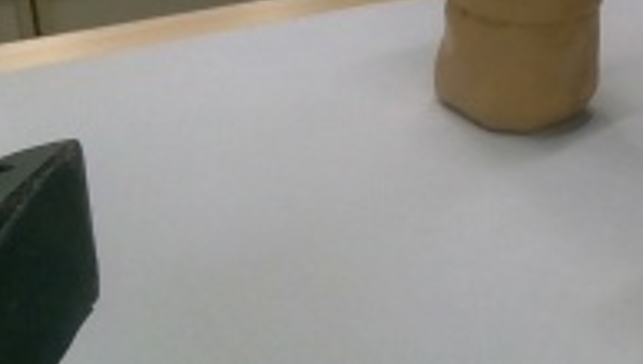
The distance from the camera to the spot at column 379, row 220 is 11 inches.
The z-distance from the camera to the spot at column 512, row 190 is 12 inches.
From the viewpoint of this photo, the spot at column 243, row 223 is 11 inches away.
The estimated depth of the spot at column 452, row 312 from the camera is 10 inches.
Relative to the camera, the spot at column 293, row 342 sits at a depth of 9 inches.
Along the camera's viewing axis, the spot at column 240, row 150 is 13 inches out.
